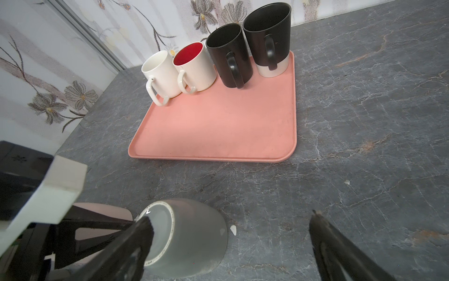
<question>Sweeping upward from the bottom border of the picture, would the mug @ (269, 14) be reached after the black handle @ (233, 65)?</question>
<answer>yes</answer>
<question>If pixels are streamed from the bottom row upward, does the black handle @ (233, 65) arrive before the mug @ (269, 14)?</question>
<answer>yes</answer>
